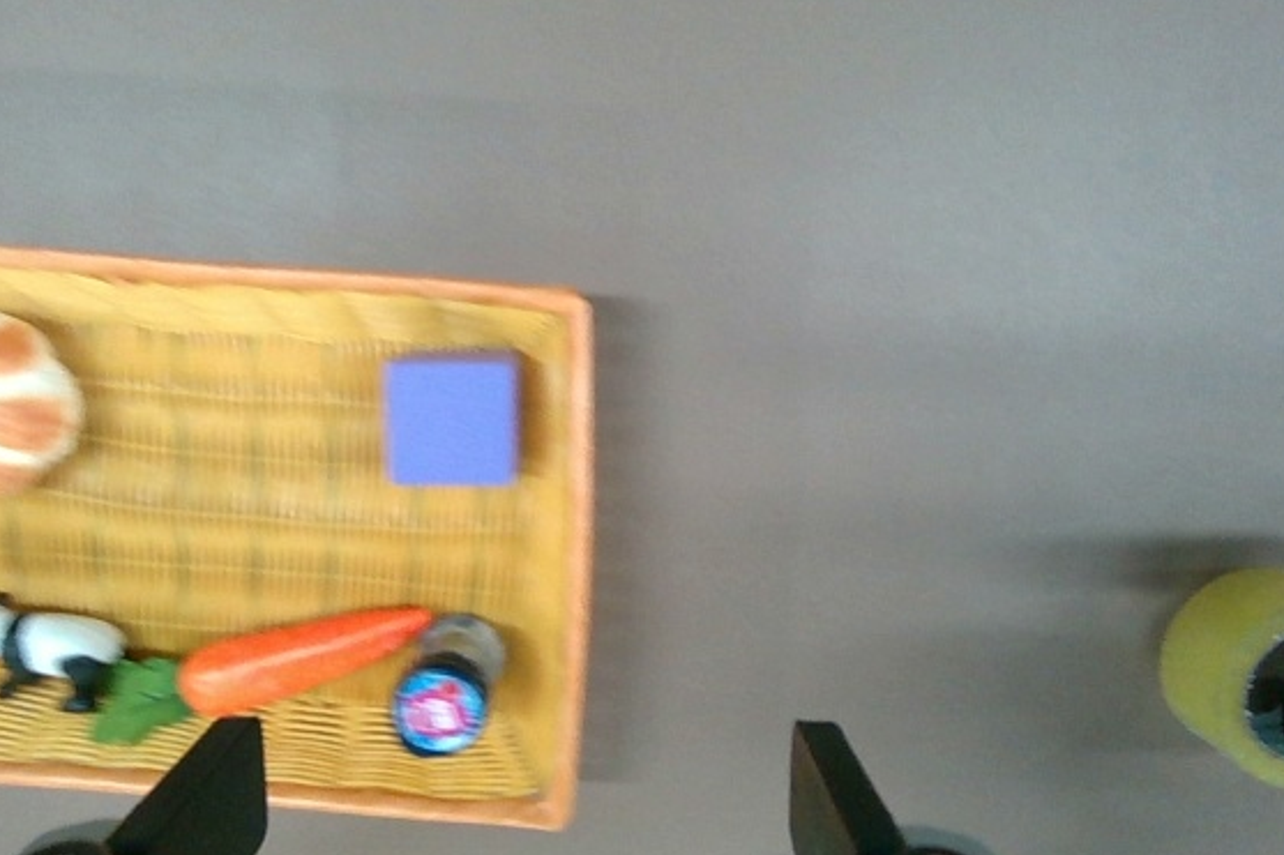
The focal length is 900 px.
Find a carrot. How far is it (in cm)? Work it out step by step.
Location: (300, 660)
Opposite edges: (181, 686), (417, 635)
Span in the image = sqrt((417 - 181)**2 + (686 - 635)**2) = 241 px
Real span ~ 13.1 cm
Depth = focal length * real span / span in the image = 900 * 13.1 / 241 = 48.9 cm
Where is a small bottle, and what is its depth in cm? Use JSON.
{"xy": [446, 704], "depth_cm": 43.5}
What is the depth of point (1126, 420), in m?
0.50
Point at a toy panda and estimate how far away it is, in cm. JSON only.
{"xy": [42, 644], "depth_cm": 49.0}
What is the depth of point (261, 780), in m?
0.15
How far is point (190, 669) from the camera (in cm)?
48.8
